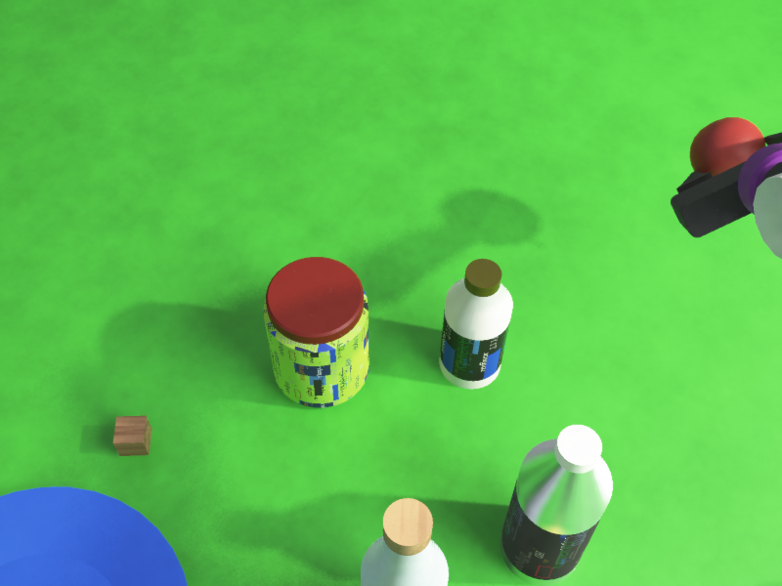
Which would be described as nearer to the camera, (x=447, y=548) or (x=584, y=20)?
(x=447, y=548)

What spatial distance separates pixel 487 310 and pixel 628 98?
43.6cm

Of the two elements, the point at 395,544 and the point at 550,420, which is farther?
the point at 550,420

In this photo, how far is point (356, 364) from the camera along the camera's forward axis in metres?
0.844

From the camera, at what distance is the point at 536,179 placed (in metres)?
1.043

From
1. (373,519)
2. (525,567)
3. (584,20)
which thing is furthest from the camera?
(584,20)

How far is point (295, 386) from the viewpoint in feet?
2.798

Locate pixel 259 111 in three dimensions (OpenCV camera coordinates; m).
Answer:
(-0.149, -0.206, 1.096)

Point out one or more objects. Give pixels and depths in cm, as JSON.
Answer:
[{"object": "bottle", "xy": [555, 506], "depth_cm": 67.6}]

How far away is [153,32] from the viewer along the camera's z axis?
1.169m

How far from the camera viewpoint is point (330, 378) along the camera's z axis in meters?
0.836

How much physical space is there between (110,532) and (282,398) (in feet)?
0.618

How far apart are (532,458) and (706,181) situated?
0.822 ft

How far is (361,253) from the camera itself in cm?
98.4

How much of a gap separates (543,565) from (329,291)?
0.912 feet

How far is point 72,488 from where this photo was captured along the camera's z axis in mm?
819

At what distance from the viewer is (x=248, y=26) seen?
1177mm

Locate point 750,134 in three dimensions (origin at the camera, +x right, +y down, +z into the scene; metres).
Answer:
(0.301, -0.133, 0.810)
